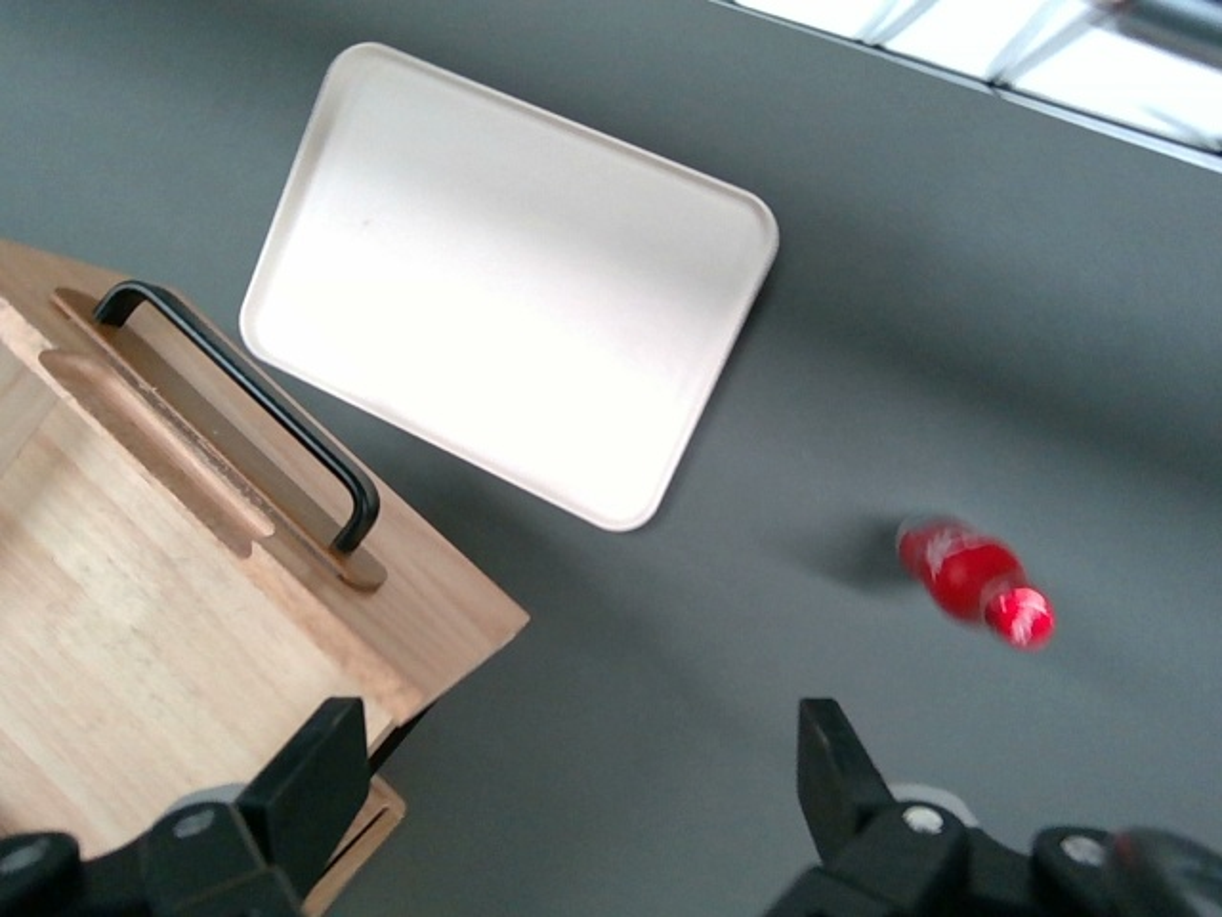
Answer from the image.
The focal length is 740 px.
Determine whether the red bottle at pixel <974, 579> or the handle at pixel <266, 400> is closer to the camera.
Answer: handle
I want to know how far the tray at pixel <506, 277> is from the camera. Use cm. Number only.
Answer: 57.2
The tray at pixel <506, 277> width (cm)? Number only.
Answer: 27.0
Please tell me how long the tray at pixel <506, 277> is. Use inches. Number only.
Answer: 15.2
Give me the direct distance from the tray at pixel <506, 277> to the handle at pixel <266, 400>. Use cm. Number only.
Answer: 28.5
